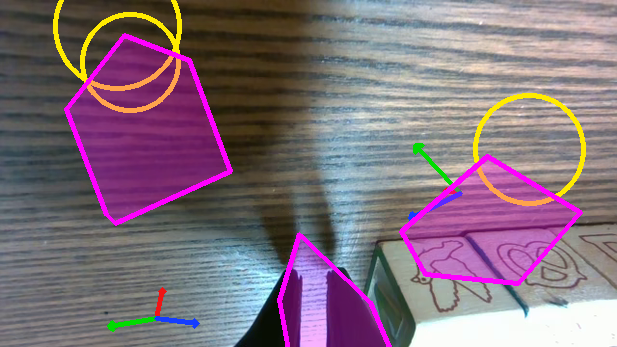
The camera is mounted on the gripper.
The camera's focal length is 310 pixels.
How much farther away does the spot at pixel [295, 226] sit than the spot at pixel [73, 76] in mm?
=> 29
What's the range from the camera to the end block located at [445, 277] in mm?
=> 85
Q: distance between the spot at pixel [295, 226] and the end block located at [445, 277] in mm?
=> 44
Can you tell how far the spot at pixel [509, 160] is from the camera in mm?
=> 89
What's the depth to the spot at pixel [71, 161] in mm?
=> 71
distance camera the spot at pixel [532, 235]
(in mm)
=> 101
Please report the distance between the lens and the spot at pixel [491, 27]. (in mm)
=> 69
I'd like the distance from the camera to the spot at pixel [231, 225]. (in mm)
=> 87
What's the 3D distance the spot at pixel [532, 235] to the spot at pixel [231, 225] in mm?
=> 95
